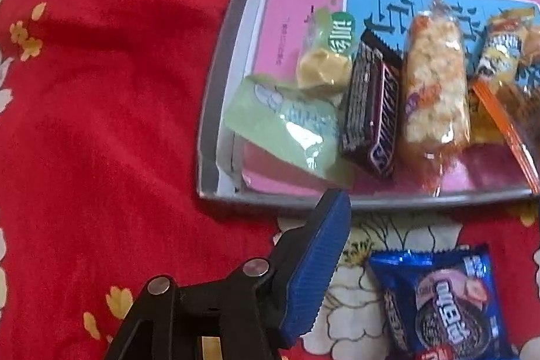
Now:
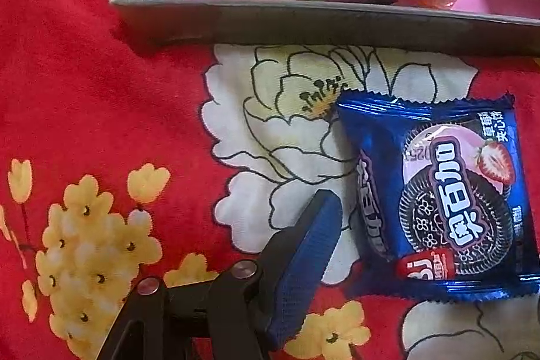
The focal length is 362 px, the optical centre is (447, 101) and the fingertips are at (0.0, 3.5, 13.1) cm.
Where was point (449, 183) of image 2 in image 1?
[446, 306]
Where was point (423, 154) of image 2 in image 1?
[428, 290]
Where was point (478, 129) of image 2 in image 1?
[463, 270]
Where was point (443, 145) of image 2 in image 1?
[440, 284]
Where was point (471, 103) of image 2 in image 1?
[459, 251]
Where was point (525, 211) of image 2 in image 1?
[499, 319]
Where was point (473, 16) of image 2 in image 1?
[454, 201]
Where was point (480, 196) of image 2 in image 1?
[467, 312]
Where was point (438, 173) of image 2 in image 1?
[438, 301]
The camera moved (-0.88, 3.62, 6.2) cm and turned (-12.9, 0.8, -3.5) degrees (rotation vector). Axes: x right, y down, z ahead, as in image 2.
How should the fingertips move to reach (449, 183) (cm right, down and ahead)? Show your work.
In image 1: (446, 306)
Lens distortion: too large to triangulate
Estimated depth ≈ 11.2 cm
Right of the camera = (x - centre x) × depth / focal length = (449 - 447) × 11.2 / 362 = 0.1 cm
Down from the camera = (y - centre y) × depth / focal length = (183 - 101) × 11.2 / 362 = 2.5 cm
From the fingertips = (right, down, depth) - fingertips = (0.1, 2.5, 11.2) - (0.0, 3.5, 13.1) = (0.1, -1.0, -1.9) cm
If I closed now, would that point be between the fingertips? maybe
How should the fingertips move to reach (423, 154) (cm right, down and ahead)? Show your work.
In image 1: (428, 290)
Lens distortion: too large to triangulate
Estimated depth ≈ 11.1 cm
Right of the camera = (x - centre x) × depth / focal length = (423 - 447) × 11.1 / 362 = -0.7 cm
Down from the camera = (y - centre y) × depth / focal length = (154 - 101) × 11.1 / 362 = 1.6 cm
From the fingertips = (right, down, depth) - fingertips = (-0.7, 1.6, 11.1) - (0.0, 3.5, 13.1) = (-0.7, -1.9, -2.0) cm
If I closed now, would that point be between the fingertips? no
